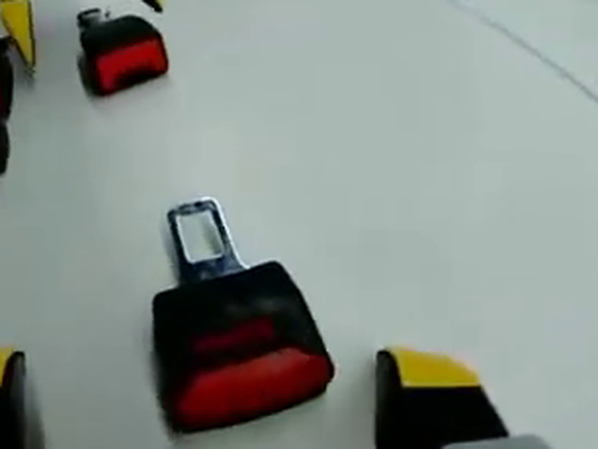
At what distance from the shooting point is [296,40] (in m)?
0.27

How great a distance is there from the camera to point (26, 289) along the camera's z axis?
13.8 cm

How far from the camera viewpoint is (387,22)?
0.995ft

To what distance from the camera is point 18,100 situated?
217mm

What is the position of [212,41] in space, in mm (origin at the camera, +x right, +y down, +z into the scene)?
(-58, -130, 269)

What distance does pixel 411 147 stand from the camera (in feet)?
0.68

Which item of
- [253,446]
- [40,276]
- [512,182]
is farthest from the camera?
[512,182]

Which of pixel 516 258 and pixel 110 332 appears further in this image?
pixel 516 258

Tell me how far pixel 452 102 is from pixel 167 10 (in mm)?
243

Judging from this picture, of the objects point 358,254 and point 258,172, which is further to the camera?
point 258,172

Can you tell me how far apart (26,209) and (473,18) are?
38.5 centimetres

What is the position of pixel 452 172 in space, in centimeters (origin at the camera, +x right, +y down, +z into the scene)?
(7.9, -2.3, 19.9)

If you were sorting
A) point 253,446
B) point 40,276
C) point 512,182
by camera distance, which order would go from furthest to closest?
point 512,182
point 40,276
point 253,446

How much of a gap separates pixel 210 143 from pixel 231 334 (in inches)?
4.62

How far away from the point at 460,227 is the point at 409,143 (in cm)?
5.6

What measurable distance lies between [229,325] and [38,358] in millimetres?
76

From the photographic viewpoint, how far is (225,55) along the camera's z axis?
0.26 meters

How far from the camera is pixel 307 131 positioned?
210mm

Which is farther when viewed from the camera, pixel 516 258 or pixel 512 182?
pixel 512 182

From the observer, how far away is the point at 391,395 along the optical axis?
0.09m

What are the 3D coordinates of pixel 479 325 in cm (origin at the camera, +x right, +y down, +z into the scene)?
(7.3, 4.0, 14.8)

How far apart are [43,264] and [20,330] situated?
0.03m

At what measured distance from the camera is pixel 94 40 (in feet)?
0.70
